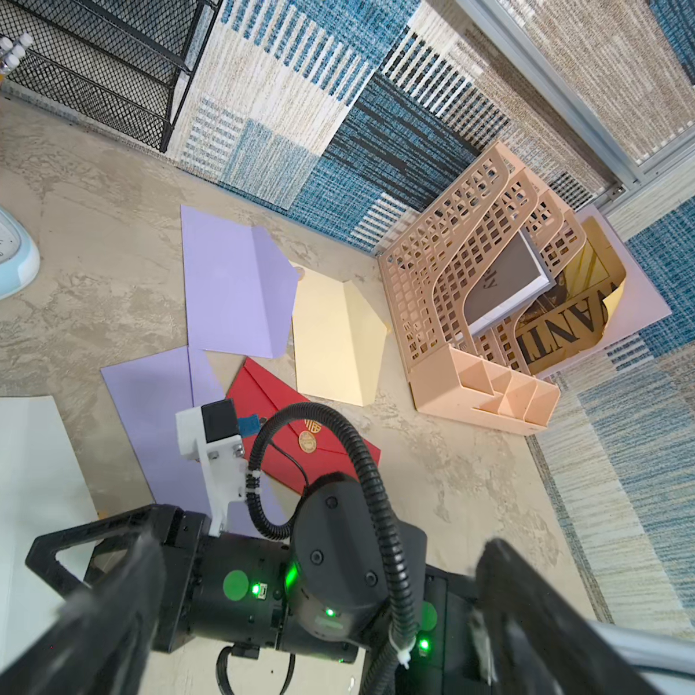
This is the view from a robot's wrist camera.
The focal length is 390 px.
For the purple envelope at column 242, row 278 to be centred across the width of the image, it must move to the right.
In this shot, the vertical image direction of the purple envelope at column 242, row 278 with respect to the red envelope at column 261, row 394 is up.
